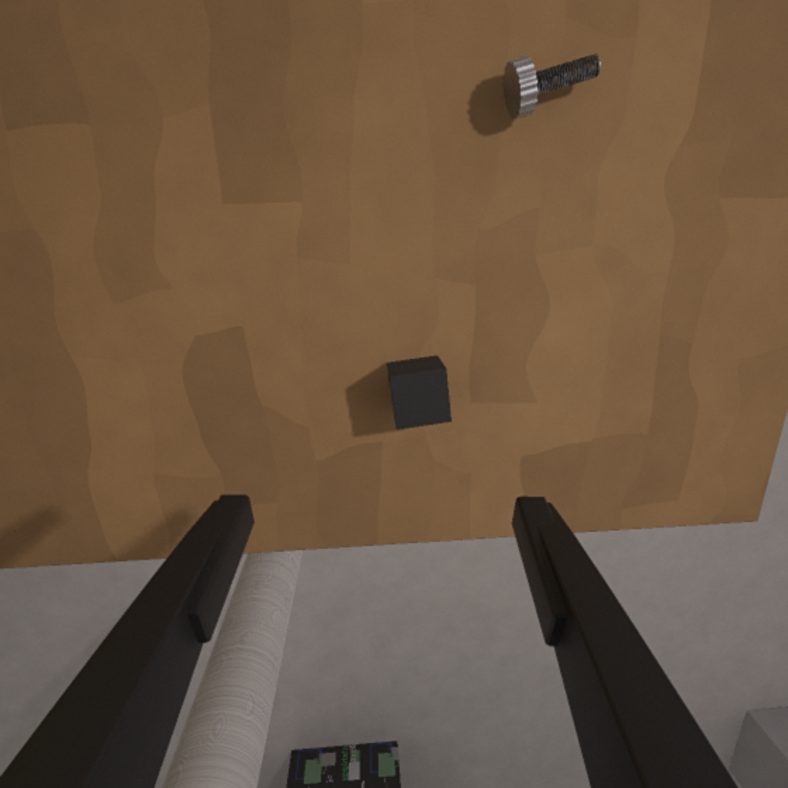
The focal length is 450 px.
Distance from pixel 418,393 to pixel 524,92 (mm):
149
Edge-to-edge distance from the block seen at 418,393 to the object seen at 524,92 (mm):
124
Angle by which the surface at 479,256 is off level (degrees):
0
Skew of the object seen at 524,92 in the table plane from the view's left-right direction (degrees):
16
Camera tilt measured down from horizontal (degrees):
71
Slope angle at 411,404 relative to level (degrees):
0
